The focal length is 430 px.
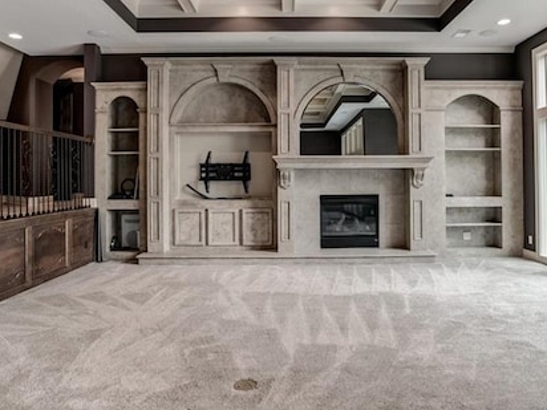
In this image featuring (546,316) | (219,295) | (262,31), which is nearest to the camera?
(546,316)

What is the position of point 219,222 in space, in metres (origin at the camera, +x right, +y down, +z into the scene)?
(-0.76, 0.24, 6.25)

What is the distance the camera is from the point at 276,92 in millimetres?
6016

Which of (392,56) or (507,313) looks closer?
(507,313)

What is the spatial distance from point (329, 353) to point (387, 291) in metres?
1.71

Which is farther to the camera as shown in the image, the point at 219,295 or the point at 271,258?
the point at 271,258

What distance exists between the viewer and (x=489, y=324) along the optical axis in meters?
3.36

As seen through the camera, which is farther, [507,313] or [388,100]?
[388,100]

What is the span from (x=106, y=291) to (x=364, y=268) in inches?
119

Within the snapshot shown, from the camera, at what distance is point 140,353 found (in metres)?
2.96

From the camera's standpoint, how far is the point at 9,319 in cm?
372

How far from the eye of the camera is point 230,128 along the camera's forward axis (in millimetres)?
6206

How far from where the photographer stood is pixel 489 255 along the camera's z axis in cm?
615

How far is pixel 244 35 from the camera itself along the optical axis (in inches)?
217

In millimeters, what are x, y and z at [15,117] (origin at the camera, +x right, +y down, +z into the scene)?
(-4141, -1424, 7058)

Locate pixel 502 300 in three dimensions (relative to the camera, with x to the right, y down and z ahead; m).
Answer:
(2.15, 0.89, 4.00)

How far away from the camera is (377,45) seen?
5878 mm

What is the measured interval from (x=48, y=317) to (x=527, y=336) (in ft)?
12.3

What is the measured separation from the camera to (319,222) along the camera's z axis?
6186 millimetres

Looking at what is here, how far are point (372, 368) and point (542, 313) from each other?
1.92 metres

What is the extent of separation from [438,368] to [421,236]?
3.59m

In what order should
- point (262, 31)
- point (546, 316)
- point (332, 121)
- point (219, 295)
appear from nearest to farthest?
point (546, 316), point (219, 295), point (262, 31), point (332, 121)

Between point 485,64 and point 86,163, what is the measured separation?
599cm
